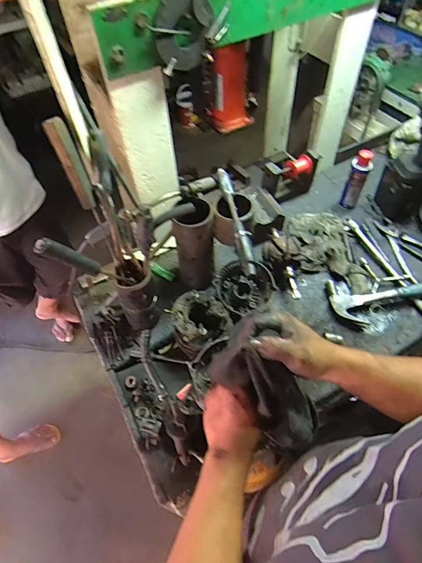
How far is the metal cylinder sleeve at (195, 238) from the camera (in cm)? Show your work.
Edges: (192, 198), (193, 289)
Physical size across the view ≈ 21.1 cm
Size in the image = √((193 - 192)² + (289 - 198)²) = 91 px
Focal length ≈ 340 px
Depth = focal length · physical size / size in the image = 340 · 21.1 / 91 = 78.8 cm
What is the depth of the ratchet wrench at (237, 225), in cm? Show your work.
Edges: (221, 168), (252, 276)
Physical size across the view ≈ 22.8 cm
Size in the image = √((252 - 221)² + (276 - 168)²) = 112 px
Depth = focal length · physical size / size in the image = 340 · 22.8 / 112 = 69.2 cm
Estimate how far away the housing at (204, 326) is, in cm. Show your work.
Edges: (176, 340), (223, 305)
Physical size across the view ≈ 13.1 cm
Size in the image = √((223 - 176)² + (340 - 305)²) = 59 px
Depth = focal length · physical size / size in the image = 340 · 13.1 / 59 = 75.5 cm
